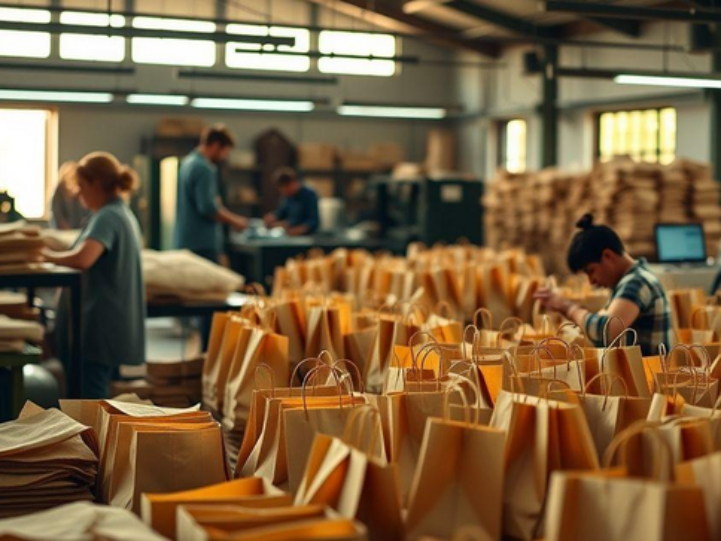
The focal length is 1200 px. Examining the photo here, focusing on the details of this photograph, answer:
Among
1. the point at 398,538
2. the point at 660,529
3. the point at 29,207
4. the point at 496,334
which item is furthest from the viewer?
the point at 29,207

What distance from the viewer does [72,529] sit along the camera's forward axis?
7.54 ft

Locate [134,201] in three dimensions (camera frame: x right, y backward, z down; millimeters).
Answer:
(-2771, -14932, -842)

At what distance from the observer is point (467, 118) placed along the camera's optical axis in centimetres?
1737

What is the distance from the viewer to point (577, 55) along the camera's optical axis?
48.2 feet

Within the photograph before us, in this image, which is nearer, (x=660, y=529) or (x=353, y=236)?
(x=660, y=529)

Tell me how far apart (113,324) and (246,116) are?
11.2 m

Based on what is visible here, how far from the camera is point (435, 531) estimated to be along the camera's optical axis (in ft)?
8.32

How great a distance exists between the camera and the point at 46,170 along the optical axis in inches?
606

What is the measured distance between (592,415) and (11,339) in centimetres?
292

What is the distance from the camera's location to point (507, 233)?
1301cm

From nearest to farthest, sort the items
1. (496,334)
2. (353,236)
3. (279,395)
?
(279,395)
(496,334)
(353,236)

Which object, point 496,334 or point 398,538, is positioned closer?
point 398,538

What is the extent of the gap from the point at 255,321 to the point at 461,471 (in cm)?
255

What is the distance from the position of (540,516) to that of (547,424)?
0.69 feet

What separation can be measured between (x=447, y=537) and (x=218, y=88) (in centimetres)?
1458

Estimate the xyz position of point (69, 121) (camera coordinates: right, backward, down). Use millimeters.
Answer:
(-3657, -15305, -1873)

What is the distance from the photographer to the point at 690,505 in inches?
86.1

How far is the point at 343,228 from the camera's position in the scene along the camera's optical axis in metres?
14.2

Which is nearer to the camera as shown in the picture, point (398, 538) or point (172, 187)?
point (398, 538)

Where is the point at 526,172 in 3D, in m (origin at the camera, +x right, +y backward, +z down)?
(1.80, -13.02, -1.07)

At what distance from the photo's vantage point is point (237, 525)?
7.30 feet

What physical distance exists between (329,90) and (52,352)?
9.94 m
